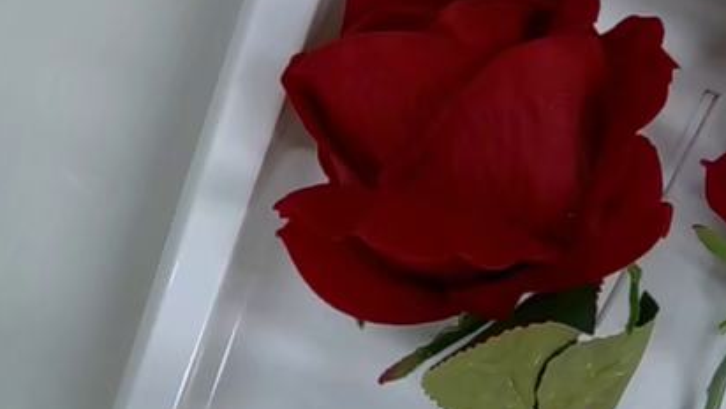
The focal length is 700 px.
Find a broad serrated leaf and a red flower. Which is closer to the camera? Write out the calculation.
Broad serrated leaf: at (503, 379), depth ~ 14.9 cm
Red flower: at (487, 136), depth ~ 11.7 cm
Compare the depths: 11.7 < 14.9
Closer to the camera: red flower
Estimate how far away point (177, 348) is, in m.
0.167
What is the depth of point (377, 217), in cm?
12.4
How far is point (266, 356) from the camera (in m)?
0.206
